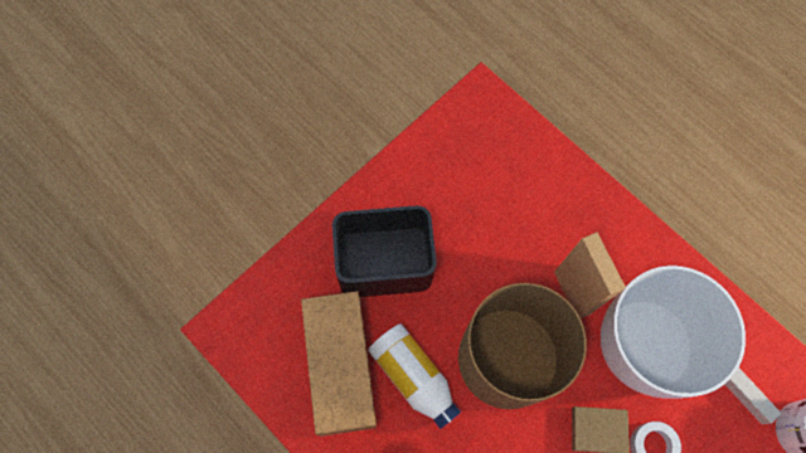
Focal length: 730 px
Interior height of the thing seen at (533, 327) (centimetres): 13
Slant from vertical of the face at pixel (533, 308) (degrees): 1
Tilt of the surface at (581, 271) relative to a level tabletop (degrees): 90
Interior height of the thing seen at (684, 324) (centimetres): 10
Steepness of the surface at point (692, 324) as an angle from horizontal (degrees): 73
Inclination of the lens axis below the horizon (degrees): 72
